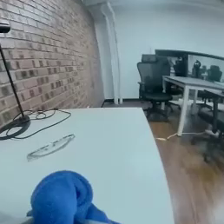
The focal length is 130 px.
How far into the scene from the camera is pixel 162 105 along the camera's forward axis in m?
3.08

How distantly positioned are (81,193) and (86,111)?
539 mm

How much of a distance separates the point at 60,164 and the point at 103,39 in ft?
12.28

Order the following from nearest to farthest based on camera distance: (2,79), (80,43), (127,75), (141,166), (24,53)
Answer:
(141,166)
(2,79)
(24,53)
(80,43)
(127,75)

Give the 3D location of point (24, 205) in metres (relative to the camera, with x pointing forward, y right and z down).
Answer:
(0.133, -0.124, 0.142)

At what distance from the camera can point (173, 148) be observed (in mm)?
1739

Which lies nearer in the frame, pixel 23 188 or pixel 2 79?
pixel 23 188

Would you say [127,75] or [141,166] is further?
[127,75]

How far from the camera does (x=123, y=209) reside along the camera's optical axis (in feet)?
0.52

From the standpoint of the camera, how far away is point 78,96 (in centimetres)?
166.1

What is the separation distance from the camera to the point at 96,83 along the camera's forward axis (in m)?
2.95

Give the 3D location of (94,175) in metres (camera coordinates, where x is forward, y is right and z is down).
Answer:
(0.221, -0.026, 0.112)

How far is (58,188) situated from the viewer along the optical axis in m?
0.07

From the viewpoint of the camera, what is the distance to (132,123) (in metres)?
0.46

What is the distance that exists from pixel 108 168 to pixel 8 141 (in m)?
0.35

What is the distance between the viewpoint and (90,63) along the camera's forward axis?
8.155ft

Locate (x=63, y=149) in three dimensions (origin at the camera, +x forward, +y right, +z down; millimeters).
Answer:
(299, -117, 91)

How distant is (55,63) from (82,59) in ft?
3.17

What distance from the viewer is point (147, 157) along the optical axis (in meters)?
0.28

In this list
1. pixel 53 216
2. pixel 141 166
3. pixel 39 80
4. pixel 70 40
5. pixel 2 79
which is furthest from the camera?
pixel 70 40

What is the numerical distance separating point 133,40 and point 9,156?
3801mm

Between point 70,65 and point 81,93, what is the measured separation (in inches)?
18.71

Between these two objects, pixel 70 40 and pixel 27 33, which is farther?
pixel 70 40
